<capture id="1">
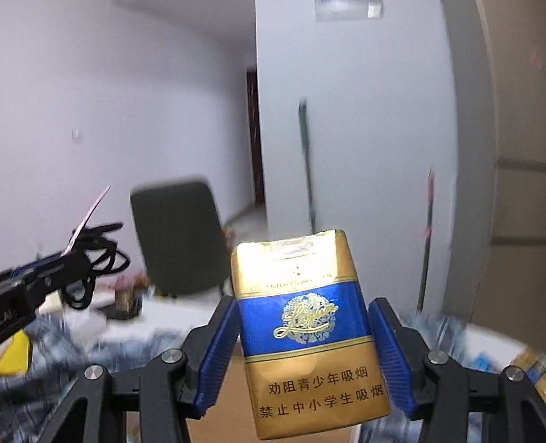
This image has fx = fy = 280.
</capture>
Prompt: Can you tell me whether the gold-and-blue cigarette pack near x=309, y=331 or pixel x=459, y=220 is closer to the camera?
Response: The gold-and-blue cigarette pack near x=309, y=331 is in front.

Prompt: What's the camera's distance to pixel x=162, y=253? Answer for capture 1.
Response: Looks like 1121 millimetres.

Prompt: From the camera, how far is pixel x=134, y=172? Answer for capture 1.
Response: Depth: 2095 millimetres.

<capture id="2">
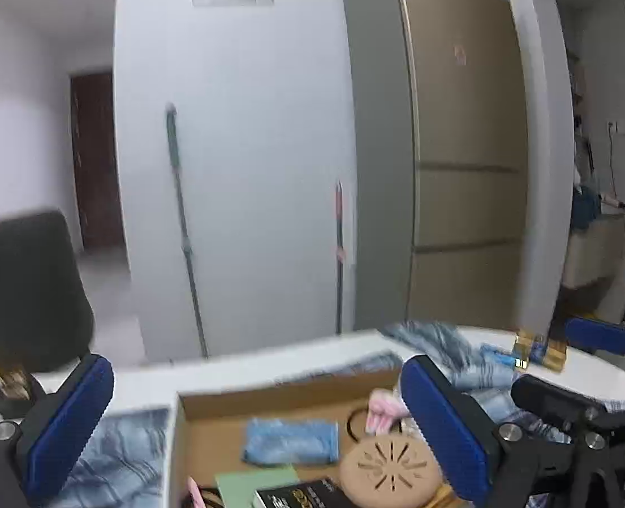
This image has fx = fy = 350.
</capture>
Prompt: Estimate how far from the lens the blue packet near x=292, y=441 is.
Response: 267 millimetres or so.

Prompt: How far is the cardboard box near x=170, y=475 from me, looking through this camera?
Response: Maybe 204 millimetres.

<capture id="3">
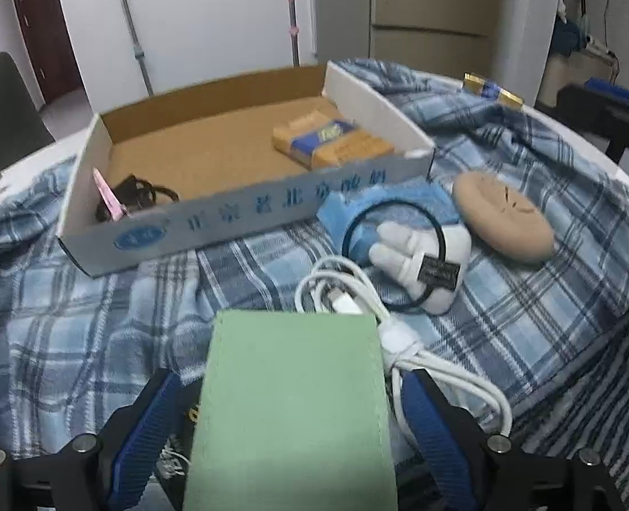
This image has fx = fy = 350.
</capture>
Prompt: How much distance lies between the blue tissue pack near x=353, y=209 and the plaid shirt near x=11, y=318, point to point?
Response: Roughly 229 millimetres in a straight line.

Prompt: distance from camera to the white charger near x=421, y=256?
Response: About 165 millimetres from the camera.

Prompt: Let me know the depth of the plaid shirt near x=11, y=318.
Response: Approximately 158 millimetres.

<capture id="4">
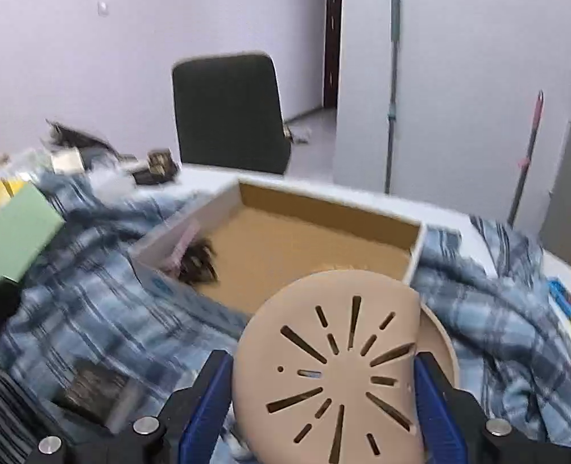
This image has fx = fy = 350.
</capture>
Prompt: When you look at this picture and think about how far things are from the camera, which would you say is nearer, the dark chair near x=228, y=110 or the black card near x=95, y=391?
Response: The black card is closest.

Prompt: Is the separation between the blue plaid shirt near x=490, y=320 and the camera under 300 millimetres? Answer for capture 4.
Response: Yes

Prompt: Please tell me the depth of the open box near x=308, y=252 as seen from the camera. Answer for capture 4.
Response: The camera is 372 millimetres from the open box near x=308, y=252.

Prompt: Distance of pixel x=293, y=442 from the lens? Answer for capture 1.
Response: Approximately 219 millimetres.

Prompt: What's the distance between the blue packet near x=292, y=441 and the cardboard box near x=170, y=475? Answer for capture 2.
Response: About 107 millimetres apart.

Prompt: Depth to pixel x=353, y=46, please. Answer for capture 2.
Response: Somewhere near 1215 millimetres.

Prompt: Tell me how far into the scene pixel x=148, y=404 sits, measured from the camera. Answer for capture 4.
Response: I'd estimate 223 millimetres.

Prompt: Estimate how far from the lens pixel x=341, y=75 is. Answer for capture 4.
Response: That's 1345 millimetres.

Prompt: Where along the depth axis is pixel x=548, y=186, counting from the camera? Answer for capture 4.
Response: Roughly 1091 millimetres from the viewpoint.

